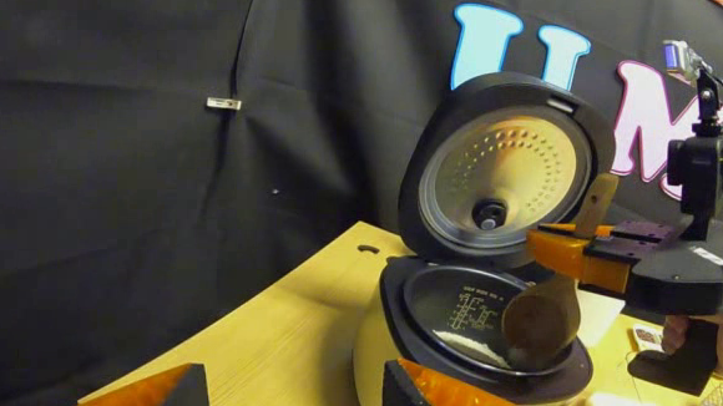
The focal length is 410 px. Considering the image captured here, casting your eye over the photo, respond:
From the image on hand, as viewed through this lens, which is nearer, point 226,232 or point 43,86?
point 43,86

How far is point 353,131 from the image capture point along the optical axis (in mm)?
965

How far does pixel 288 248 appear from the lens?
1.090m

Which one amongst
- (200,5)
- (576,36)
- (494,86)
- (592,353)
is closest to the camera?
(494,86)

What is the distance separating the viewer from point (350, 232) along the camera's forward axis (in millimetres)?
919

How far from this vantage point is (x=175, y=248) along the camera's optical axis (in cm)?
92.0

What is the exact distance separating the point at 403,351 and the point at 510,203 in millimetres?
246

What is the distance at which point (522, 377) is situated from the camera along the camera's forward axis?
0.299 metres

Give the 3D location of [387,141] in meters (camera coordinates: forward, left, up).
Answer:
(0.961, -0.065, 0.170)

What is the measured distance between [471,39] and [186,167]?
780mm

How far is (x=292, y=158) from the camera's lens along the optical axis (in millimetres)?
1000

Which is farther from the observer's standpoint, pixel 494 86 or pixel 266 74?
pixel 266 74

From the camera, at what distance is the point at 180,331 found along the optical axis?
1.030m

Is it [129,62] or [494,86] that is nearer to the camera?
[494,86]

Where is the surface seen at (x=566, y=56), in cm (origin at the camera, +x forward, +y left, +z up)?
(83.9, -52.8, 39.8)

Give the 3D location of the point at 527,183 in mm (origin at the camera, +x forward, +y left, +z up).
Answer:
(444, -198, 24)

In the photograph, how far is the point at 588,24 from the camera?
0.802 m

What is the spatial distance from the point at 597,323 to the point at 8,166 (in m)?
1.046

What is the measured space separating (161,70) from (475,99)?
65.4cm

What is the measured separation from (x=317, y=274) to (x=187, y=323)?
24.41 inches

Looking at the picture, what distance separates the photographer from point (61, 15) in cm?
44.9

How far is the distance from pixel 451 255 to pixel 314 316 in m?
0.223

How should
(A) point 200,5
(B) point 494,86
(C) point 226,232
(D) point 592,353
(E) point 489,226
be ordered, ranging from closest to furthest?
(B) point 494,86 → (E) point 489,226 → (D) point 592,353 → (A) point 200,5 → (C) point 226,232
